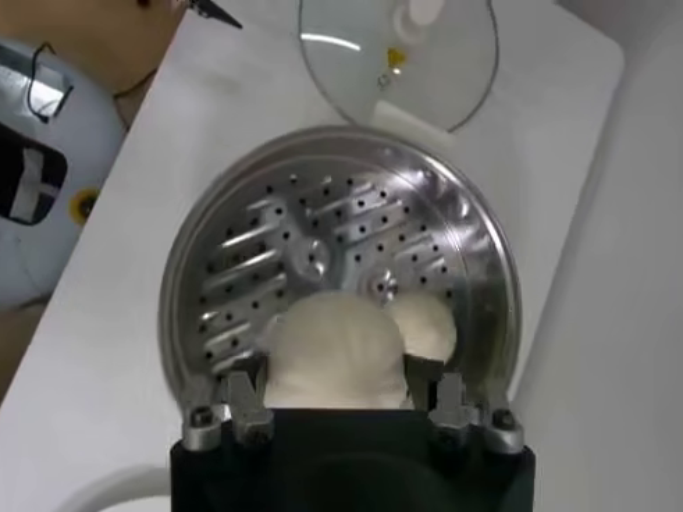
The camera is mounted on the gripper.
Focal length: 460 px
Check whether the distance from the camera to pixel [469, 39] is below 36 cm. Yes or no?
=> no
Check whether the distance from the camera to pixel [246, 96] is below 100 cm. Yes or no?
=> yes
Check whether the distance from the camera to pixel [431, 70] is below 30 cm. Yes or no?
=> no
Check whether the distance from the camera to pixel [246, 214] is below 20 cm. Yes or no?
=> no
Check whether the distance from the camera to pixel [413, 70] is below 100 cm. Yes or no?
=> yes
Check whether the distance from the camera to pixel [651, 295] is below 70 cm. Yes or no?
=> yes
